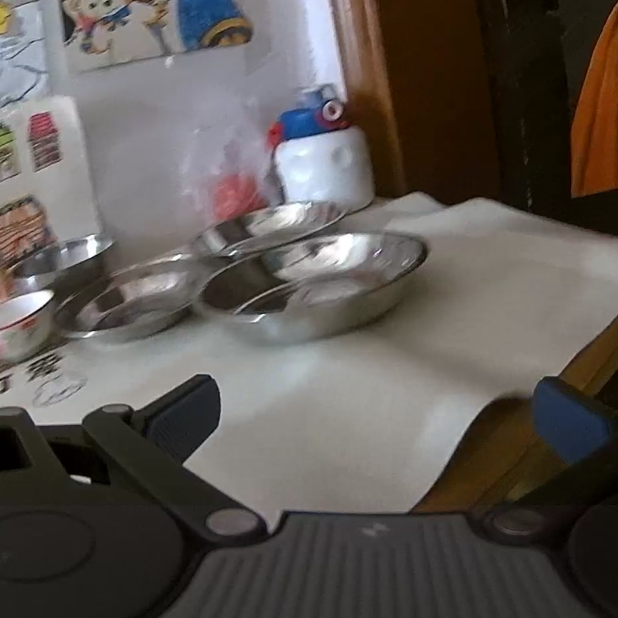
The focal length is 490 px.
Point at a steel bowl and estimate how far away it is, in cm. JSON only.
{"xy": [328, 283], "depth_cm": 36.5}
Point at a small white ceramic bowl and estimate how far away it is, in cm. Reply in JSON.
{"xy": [13, 328], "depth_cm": 30.8}
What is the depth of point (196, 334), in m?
0.320
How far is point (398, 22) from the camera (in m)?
0.575
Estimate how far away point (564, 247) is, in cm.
34.9
